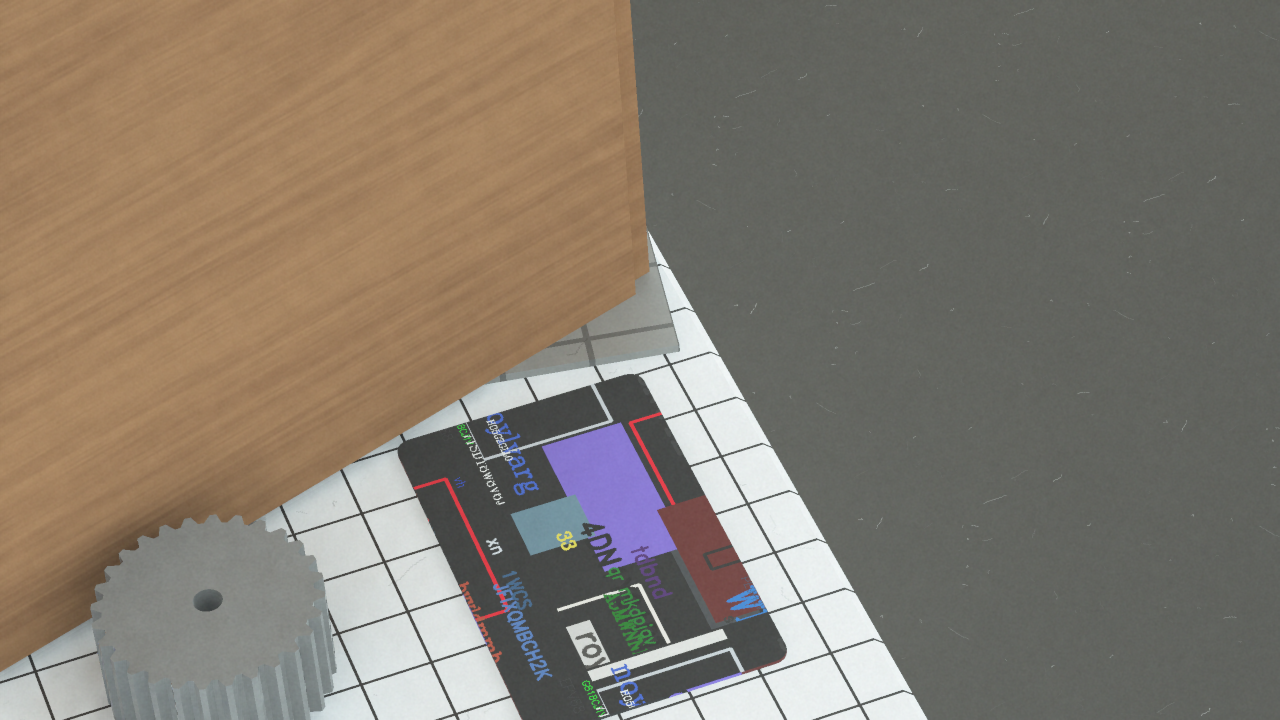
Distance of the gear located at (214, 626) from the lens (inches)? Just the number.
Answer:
33.1
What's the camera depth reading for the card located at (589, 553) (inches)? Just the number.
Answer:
34.6
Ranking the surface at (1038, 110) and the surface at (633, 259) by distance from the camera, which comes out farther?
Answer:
surface at (1038, 110)
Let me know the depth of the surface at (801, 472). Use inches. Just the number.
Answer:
86.0
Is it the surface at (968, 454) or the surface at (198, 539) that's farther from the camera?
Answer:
surface at (968, 454)
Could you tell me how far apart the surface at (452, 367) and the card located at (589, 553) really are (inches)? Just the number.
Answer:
2.1
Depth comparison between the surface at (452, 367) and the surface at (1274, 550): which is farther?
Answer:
surface at (1274, 550)
